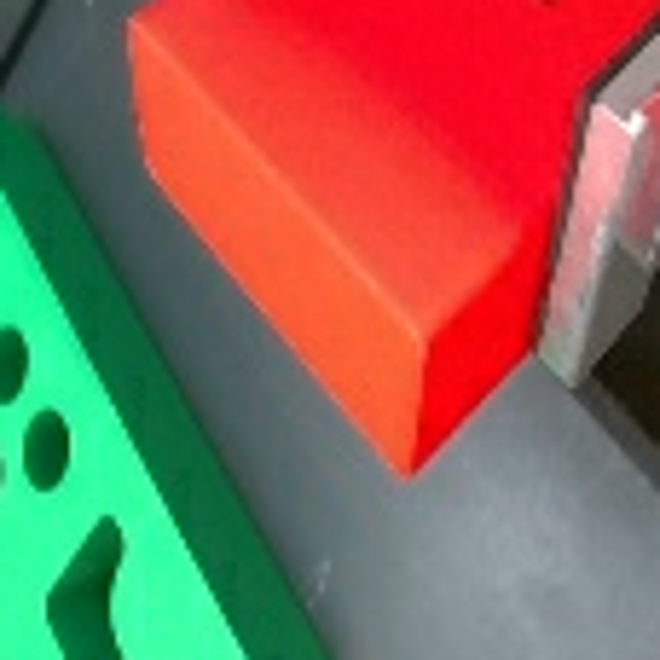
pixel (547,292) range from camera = 13.3 cm
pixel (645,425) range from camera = 27.5 cm
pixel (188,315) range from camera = 36.2 cm
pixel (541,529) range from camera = 29.3 cm
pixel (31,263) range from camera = 33.4 cm
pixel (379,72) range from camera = 13.9 cm
